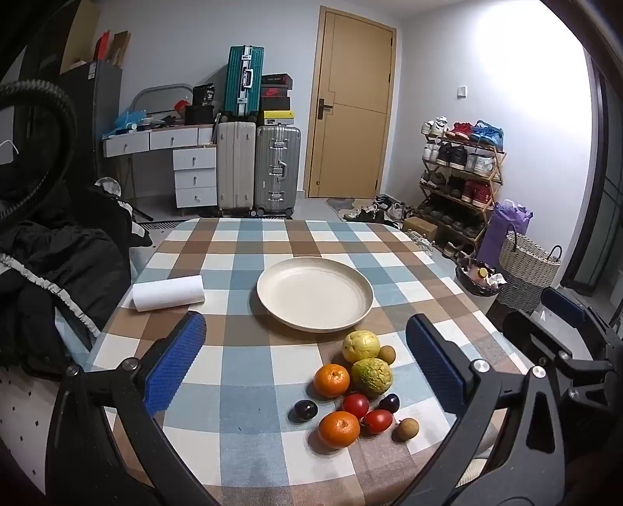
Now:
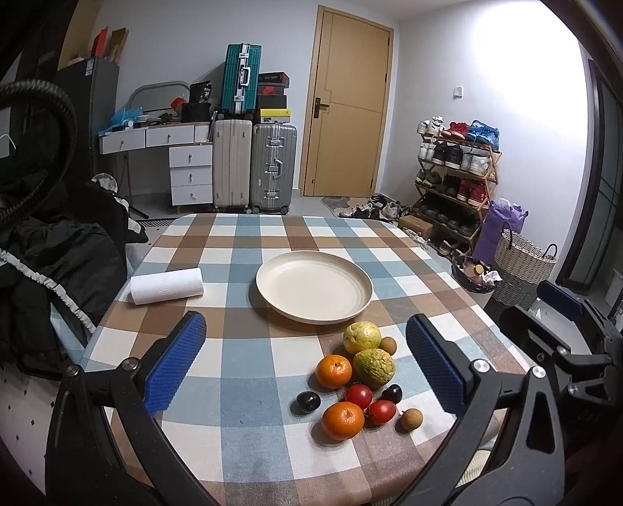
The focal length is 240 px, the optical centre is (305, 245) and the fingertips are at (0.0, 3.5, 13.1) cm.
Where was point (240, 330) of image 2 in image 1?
[240, 338]
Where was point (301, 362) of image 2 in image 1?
[299, 371]
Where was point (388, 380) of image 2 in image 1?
[385, 389]
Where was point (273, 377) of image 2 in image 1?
[271, 385]
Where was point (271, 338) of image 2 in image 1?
[270, 346]
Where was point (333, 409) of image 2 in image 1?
[329, 419]
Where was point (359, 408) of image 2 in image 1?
[355, 417]
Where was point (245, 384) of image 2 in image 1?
[244, 392]
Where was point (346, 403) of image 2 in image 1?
[342, 413]
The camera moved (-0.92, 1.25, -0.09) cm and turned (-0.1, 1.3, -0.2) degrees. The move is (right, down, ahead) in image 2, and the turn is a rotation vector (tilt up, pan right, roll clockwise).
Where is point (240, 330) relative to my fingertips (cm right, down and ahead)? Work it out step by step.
In image 1: (240, 338)
Lens distortion: small
Corrected for the turn = (240, 338) rotated by (0.1, -1.3, 0.2) degrees = (234, 338)
Disparity in y = 338 - 330 = 8 px, too small to triangulate
Depth by eye ≈ 34.3 cm
Right of the camera ≈ -10.0 cm
Down from the camera ≈ 13.1 cm
From the fingertips = (right, down, depth) - fingertips = (-10.0, 13.1, 34.3) - (0.0, 3.5, 13.1) = (-10.0, 9.6, 21.2) cm
Would the fingertips close on that exact spot? no
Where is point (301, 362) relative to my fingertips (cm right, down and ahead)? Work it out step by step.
In image 1: (299, 371)
Lens distortion: too large to triangulate
Depth by eye ≈ 30.4 cm
Right of the camera ≈ -0.6 cm
Down from the camera ≈ 16.3 cm
From the fingertips = (right, down, depth) - fingertips = (-0.6, 16.3, 30.4) - (0.0, 3.5, 13.1) = (-0.6, 12.8, 17.3) cm
Would the fingertips close on that exact spot? no
